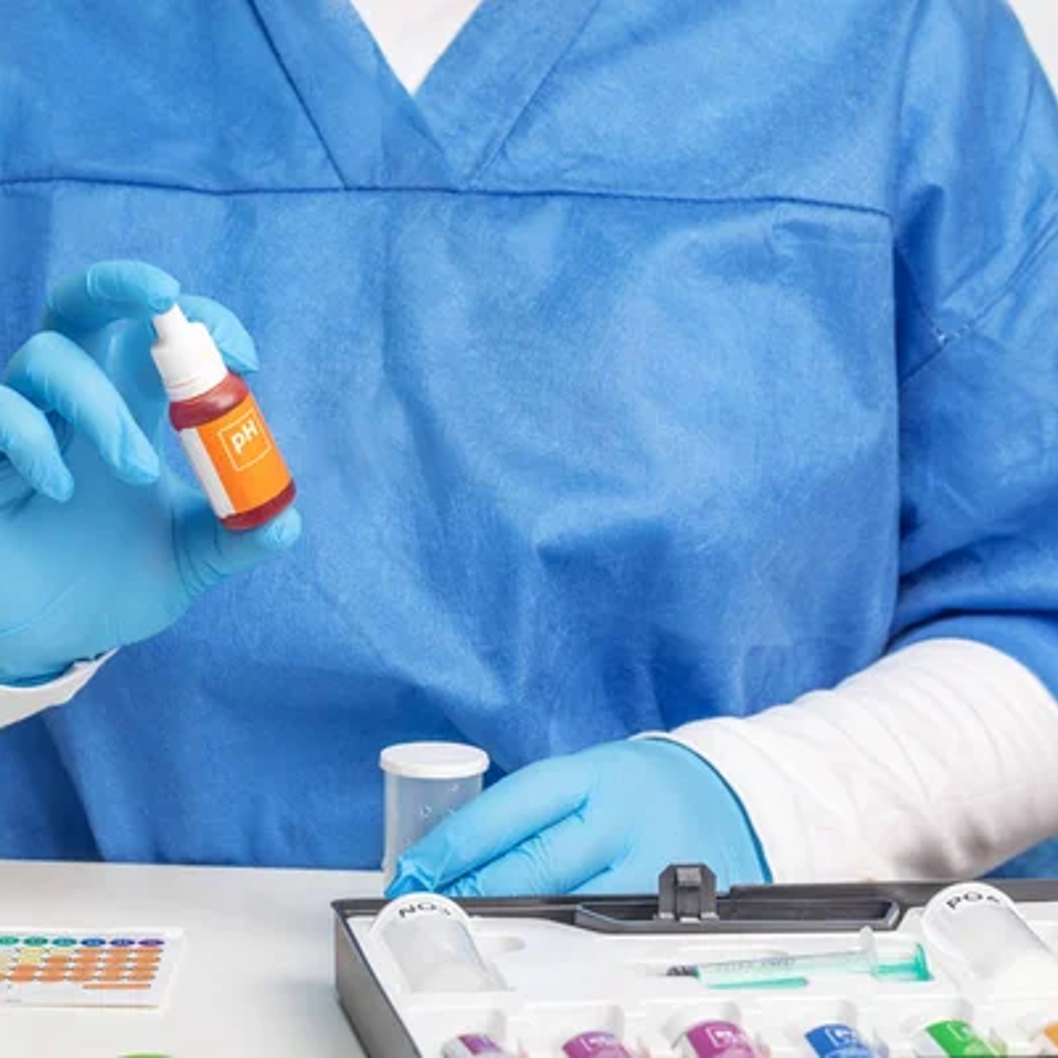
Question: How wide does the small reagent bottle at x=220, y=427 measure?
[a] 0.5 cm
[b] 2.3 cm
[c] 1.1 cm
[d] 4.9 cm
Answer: b

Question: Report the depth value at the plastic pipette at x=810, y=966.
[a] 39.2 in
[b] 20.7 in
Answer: a

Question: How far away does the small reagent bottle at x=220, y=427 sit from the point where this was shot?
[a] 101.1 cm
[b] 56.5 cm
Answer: a

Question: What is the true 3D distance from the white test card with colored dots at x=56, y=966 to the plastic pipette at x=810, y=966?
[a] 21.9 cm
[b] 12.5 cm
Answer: a

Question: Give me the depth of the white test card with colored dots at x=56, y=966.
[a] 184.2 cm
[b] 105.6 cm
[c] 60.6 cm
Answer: b

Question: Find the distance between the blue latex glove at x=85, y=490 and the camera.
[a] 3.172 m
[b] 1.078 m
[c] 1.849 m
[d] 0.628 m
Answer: b

